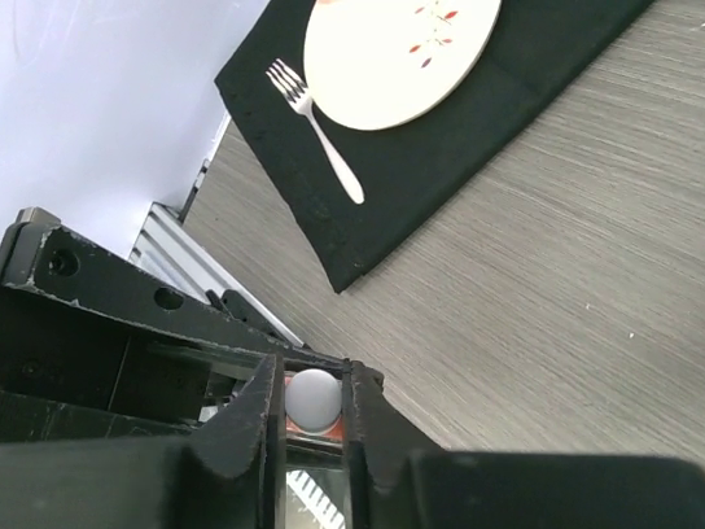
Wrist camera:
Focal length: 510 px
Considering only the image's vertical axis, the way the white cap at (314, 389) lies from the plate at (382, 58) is down.
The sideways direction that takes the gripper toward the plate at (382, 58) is right.
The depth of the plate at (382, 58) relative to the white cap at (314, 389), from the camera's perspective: farther.
